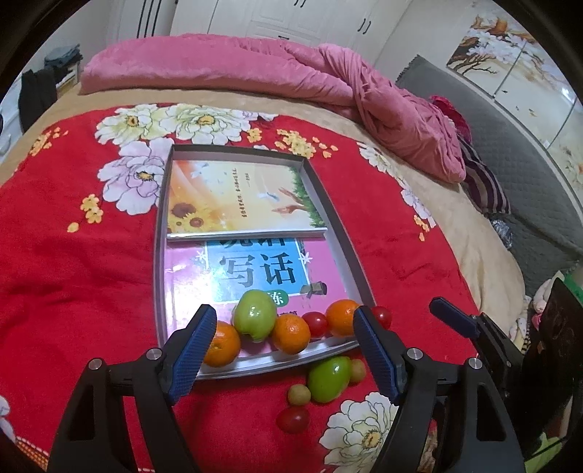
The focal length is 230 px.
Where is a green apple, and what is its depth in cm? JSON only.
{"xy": [255, 315], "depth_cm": 18.0}
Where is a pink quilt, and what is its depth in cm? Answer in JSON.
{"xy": [255, 69], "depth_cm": 49.9}
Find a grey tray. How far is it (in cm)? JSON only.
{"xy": [160, 255], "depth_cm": 20.0}
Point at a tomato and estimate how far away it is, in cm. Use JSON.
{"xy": [293, 418], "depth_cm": 16.1}
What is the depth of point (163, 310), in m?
0.180
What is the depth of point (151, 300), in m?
0.187
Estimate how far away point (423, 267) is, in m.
0.349
